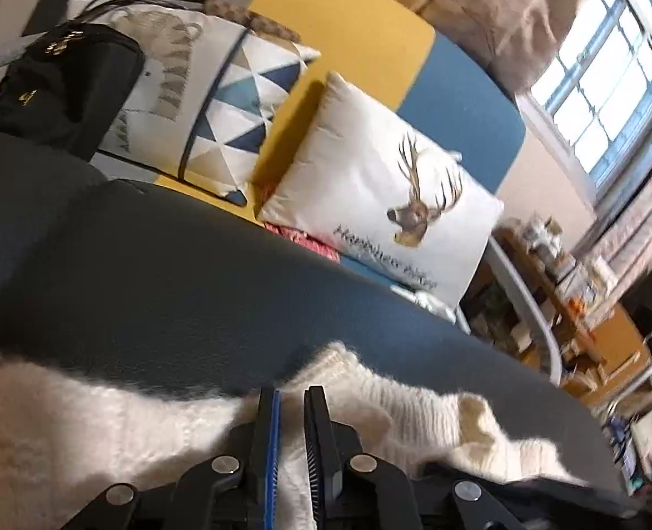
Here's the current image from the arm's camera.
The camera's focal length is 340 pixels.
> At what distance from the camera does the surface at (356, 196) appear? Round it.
roughly 61 cm
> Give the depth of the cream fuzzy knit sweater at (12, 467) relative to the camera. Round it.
roughly 6 cm
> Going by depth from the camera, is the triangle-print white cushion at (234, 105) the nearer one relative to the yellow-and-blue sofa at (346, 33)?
yep
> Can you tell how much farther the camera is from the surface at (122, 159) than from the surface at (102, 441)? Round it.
roughly 43 cm
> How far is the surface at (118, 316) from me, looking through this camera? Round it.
roughly 12 cm
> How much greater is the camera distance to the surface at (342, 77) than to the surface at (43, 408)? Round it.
roughly 54 cm
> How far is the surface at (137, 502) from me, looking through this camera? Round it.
roughly 6 cm
